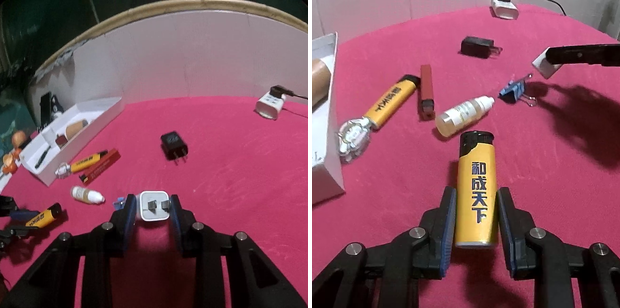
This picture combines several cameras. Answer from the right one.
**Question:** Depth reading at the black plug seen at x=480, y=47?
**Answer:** 27.6 centimetres

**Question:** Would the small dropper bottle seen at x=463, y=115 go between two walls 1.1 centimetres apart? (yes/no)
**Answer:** No

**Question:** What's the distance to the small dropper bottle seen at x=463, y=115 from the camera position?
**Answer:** 18.1 centimetres

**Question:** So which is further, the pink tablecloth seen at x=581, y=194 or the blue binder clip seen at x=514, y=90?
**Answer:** The blue binder clip

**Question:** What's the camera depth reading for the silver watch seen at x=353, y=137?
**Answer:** 16.0 centimetres

